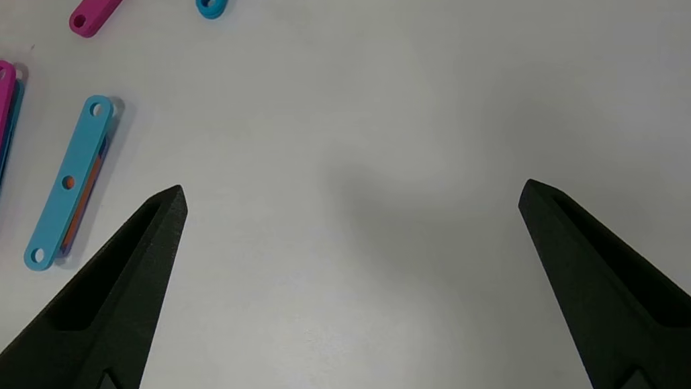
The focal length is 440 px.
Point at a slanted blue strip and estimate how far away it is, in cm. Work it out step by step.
Position in the image: (90, 130)
Endpoints: (35, 269), (104, 97)
Apparent span = sqrt((104 - 35)**2 + (269 - 97)**2) = 185 px
Real span ~ 11.7 cm
Depth = focal length * real span / apparent span = 440 * 11.7 / 185 = 27.8 cm
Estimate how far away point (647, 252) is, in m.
0.22
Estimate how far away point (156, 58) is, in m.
0.29
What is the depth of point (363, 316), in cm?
24.6
